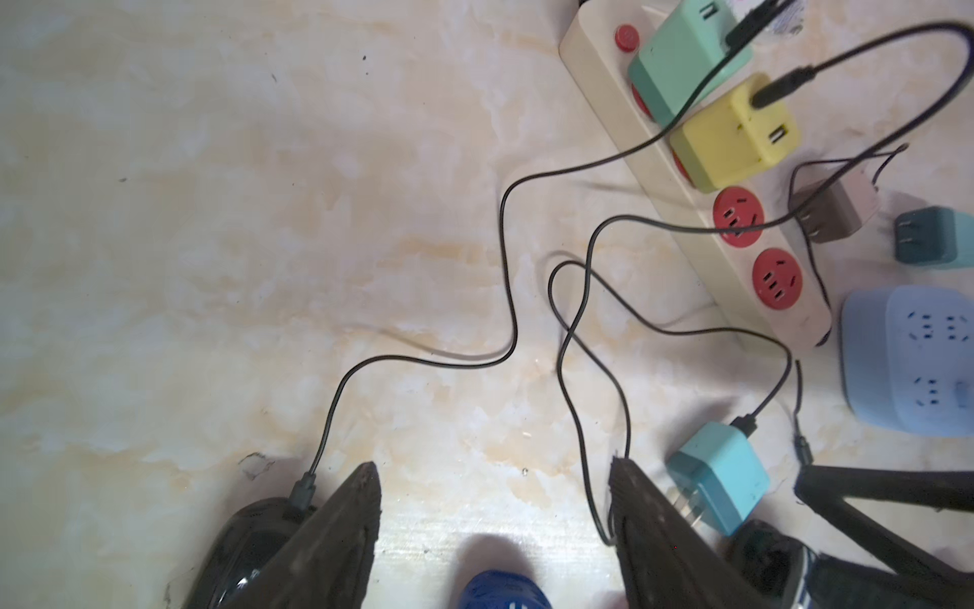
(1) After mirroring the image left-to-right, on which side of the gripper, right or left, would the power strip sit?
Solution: left
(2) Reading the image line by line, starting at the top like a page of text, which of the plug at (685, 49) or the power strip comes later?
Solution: the power strip
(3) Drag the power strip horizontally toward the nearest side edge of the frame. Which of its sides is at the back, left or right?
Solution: left
